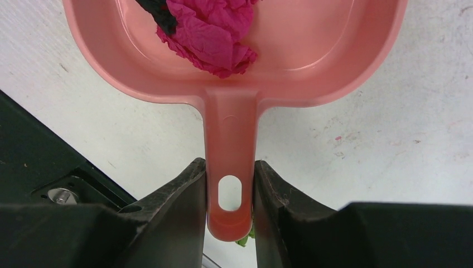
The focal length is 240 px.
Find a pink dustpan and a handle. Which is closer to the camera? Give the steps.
Pink dustpan: pixel (321, 41), depth ≈ 13.5 cm
Handle: pixel (228, 114), depth ≈ 11.1 cm
Depths: 11.1 < 13.5
Closer to the camera: handle
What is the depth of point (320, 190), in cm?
26.0
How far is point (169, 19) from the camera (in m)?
0.115
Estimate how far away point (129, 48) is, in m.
0.129
